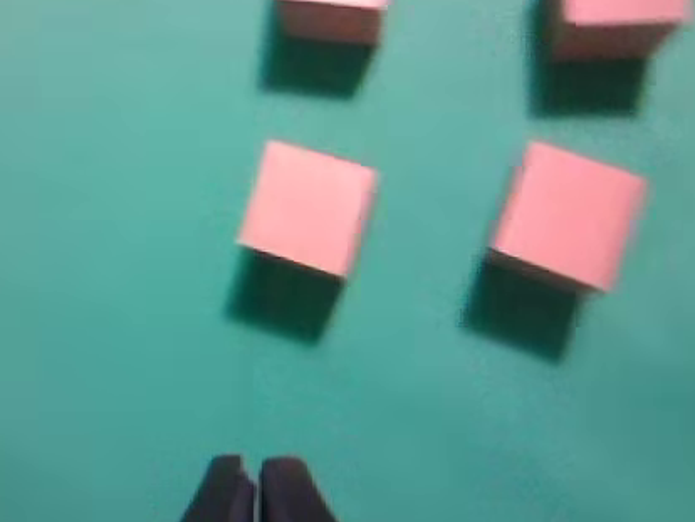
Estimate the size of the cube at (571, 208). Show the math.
Physical size ≈ 3.3 cm
Endpoints: (548, 276), (589, 159)
Size in the image = √((589 - 548)² + (276 - 159)²) = 124 px
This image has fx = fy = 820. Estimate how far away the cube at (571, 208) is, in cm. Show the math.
Distance = focal length · physical size / size in the image = 820 · 3.3 / 124 = 21.8 cm
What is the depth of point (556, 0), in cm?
23.2
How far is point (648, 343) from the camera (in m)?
0.236
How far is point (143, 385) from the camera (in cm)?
25.4
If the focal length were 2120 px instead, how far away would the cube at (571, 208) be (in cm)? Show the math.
Distance = focal length · physical size / size in the image = 2120 · 3.3 / 124 = 56.4 cm
